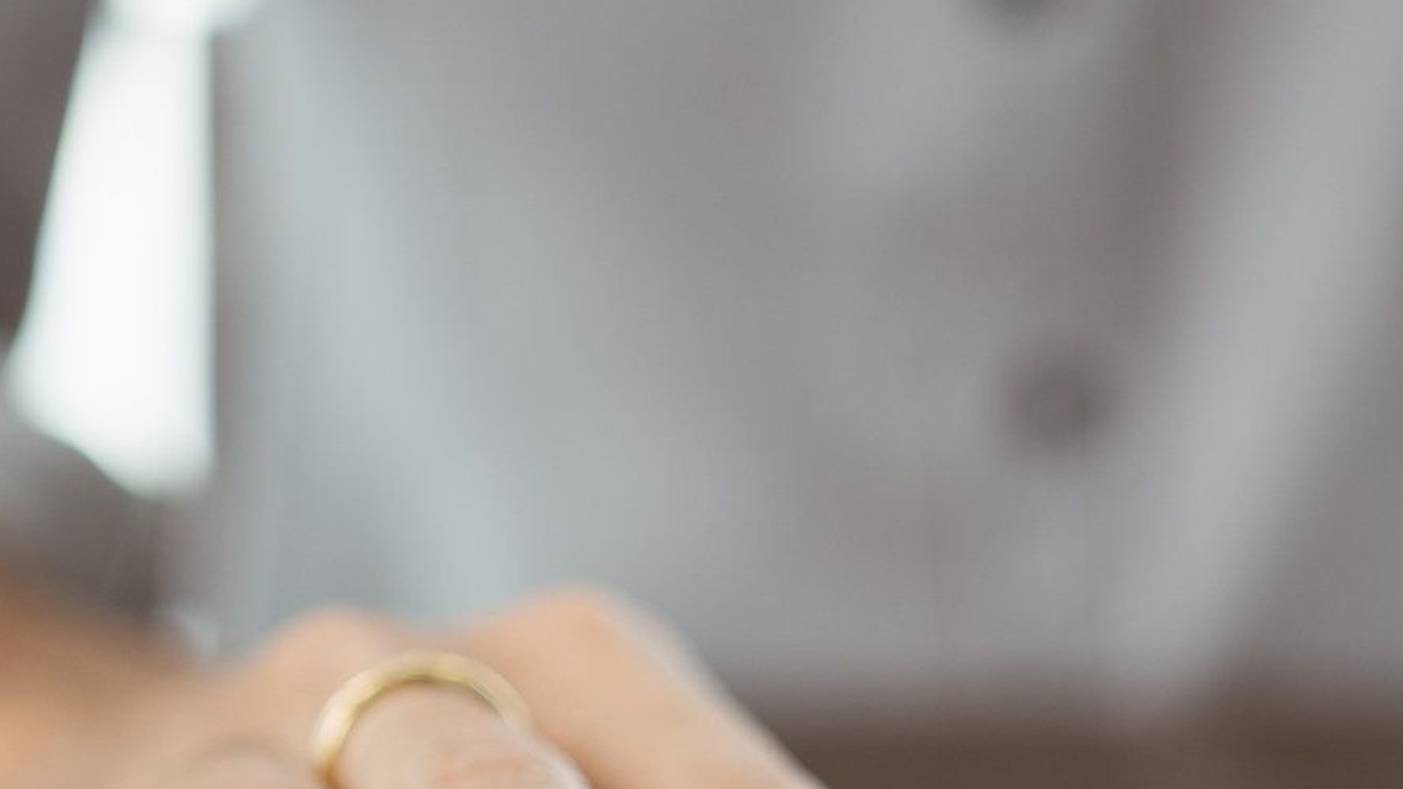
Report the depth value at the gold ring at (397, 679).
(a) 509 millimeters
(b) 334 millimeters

b

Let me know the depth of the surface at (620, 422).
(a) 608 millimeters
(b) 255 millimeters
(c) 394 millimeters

a

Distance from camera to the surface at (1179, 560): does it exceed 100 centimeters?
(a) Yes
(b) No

b

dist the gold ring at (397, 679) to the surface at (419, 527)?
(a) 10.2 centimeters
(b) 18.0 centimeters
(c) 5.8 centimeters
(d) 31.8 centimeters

d

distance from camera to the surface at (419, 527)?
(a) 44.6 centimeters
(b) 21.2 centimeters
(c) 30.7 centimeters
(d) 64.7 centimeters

d

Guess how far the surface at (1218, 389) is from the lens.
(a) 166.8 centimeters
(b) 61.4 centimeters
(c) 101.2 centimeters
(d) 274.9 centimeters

b

